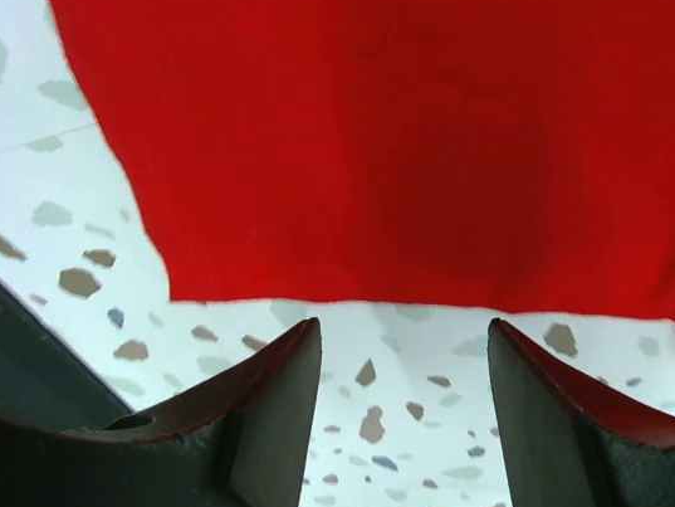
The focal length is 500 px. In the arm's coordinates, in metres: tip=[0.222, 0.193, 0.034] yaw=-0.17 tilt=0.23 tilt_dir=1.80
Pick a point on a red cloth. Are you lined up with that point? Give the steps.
Red cloth: at (513, 137)
Spot straight below the gripper: (410, 274)
Error right in the picture ≈ 0.029 m
Error up in the picture ≈ 0.052 m
Picture right, in the arm's axes = (cos(yaw), sin(yaw)) = (cos(-0.17), sin(-0.17)) = (0.986, -0.169)
Picture up, in the arm's axes = (-sin(yaw), cos(yaw)) = (0.169, 0.986)
Move = error right × picture right + error up × picture up = 0.029 × (0.986, -0.169) + 0.052 × (0.169, 0.986) = (0.037, 0.046) m
Goal = tip + move = (0.222, 0.193) + (0.037, 0.046) = (0.259, 0.239) m
Distance to move = √(0.037² + 0.046²) = 0.059 m
Lined up (within 0.02 m)? 0.059 ≥ 0.02, so no
